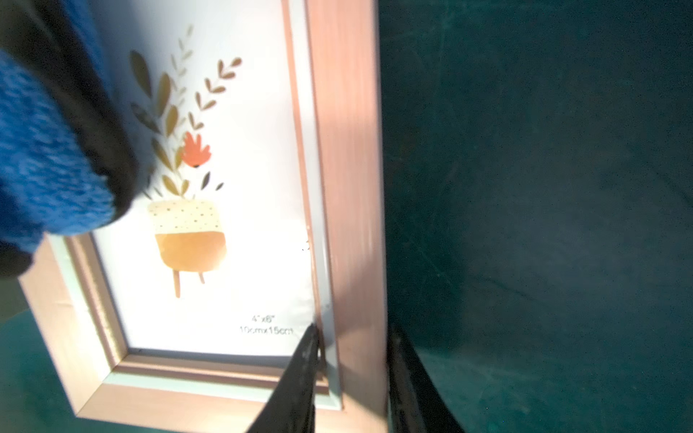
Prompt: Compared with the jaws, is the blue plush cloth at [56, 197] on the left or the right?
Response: left

